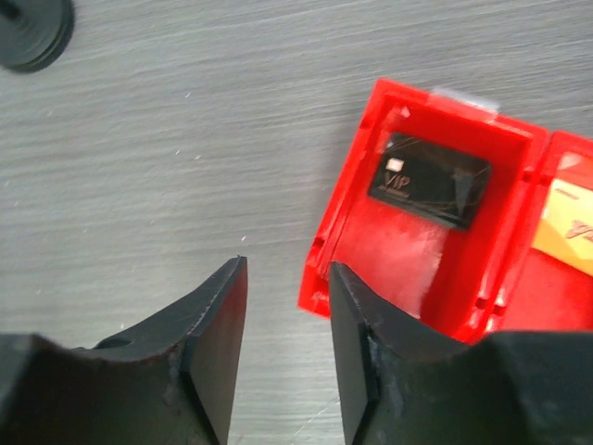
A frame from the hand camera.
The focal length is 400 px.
What's the range from the camera to the spot at (324, 58)? about 37.4 cm
Distance of the spot at (91, 169) from the lens? about 40.4 cm
Okay, the spot at (186, 409) versus the spot at (217, 318): which one's closer to the camera? the spot at (186, 409)
Compute the depth of the spot at (228, 373) in camera coordinates. about 11.1 cm
How far back from the lens is the spot at (233, 300)? about 12.0 cm
I'd like the distance from the camera to the spot at (361, 131). about 28.3 cm
What's the spatial distance between the spot at (228, 373) and the spot at (186, 409)? about 4.3 cm
What's the straight distance from the spot at (233, 300) over to the spot at (324, 58)? about 31.3 cm
